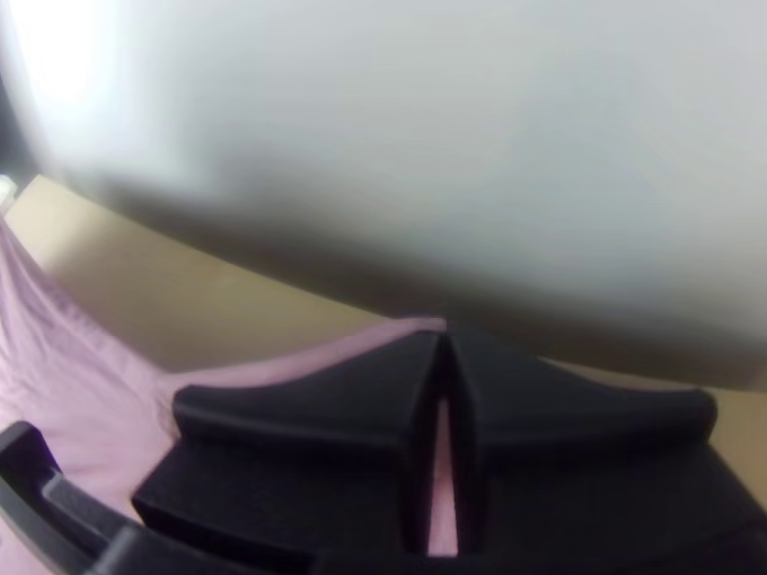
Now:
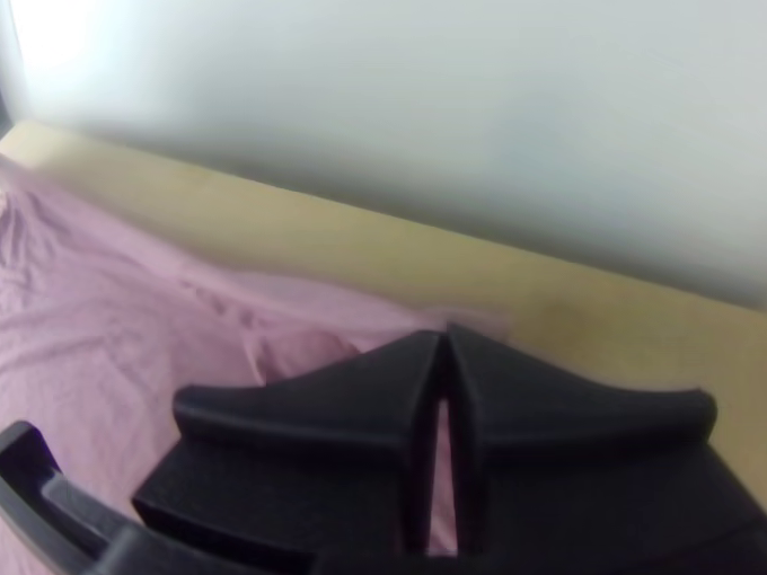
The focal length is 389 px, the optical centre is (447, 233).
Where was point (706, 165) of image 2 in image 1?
[717, 242]
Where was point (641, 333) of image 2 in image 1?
hidden
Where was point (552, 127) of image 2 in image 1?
[555, 214]
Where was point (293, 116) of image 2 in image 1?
[299, 195]
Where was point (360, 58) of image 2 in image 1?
[357, 145]
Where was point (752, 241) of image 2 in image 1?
[764, 305]
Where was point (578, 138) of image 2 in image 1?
[582, 223]
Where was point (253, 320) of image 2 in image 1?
hidden
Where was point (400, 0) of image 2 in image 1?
[391, 89]
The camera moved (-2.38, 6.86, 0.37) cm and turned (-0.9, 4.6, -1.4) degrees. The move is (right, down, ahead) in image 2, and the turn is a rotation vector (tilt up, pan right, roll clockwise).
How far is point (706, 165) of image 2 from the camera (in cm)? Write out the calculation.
In image 1: (717, 242)
Lens distortion: too large to triangulate
Depth ≈ 28.2 cm
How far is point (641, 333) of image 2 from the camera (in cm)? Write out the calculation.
In image 1: hidden, so can't triangulate
Depth ≈ 22.5 cm
